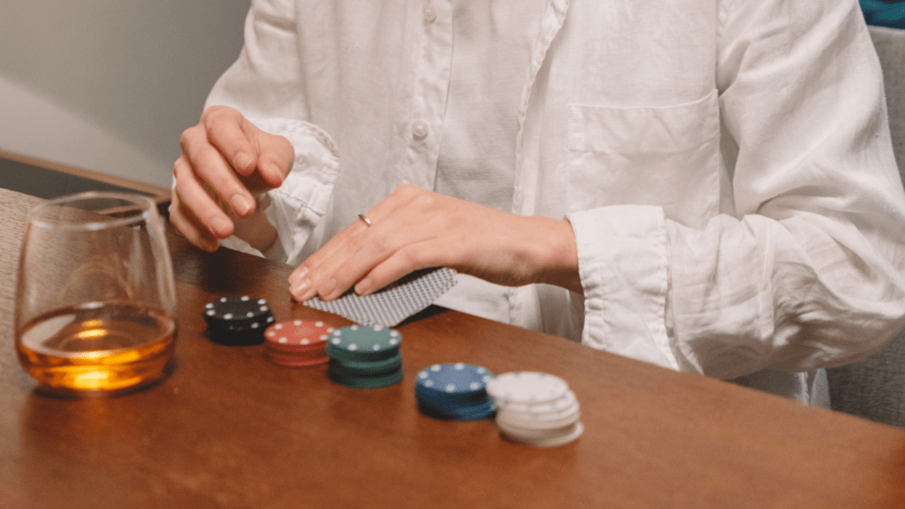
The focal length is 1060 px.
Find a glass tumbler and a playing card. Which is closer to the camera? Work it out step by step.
Glass tumbler: at (95, 295), depth ~ 50.7 cm
Playing card: at (391, 298), depth ~ 66.3 cm
Compare the depths: 50.7 < 66.3
Closer: glass tumbler
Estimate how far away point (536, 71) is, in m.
0.936
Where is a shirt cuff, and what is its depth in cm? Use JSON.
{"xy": [626, 281], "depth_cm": 73.8}
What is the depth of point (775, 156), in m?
0.855
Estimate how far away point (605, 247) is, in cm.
73.5
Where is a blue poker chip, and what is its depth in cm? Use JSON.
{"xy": [457, 409], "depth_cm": 50.2}
